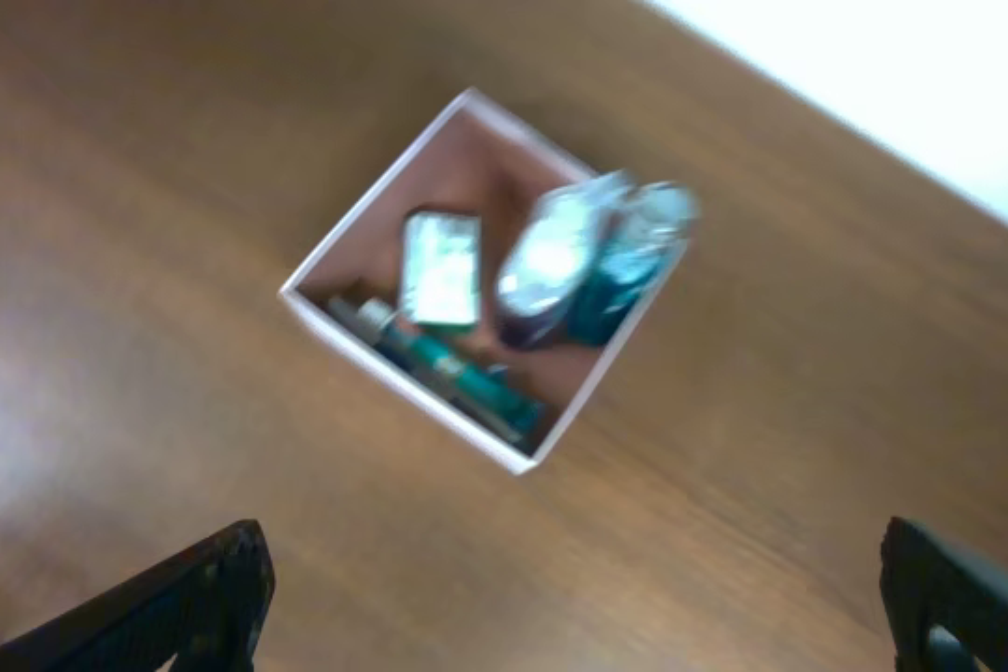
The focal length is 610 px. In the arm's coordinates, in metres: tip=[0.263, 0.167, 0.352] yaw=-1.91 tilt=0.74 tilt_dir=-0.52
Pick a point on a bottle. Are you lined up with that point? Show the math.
Bottle: pixel (661, 208)
Spot straight below the gripper: (478, 528)
Offset right in the picture ≈ 0.085 m
Offset up in the picture ≈ 0.170 m
Picture right, in the arm's axes = (cos(yaw), sin(yaw)) = (cos(-1.91), sin(-1.91)) = (-0.333, -0.943)
Picture up, in the arm's axes = (-sin(yaw), cos(yaw)) = (0.943, -0.333)
Move = offset right · picture right + offset up · picture up = 0.085 · (-0.333, -0.943) + 0.170 · (0.943, -0.333) = (0.132, -0.137) m
Goal = tip + move = (0.263, 0.167) + (0.132, -0.137) = (0.395, 0.030) m
Distance to move = √(0.132² + (-0.137)²) = 0.190 m
Lined up (within 0.02 m)? 0.190 ≥ 0.02, so no
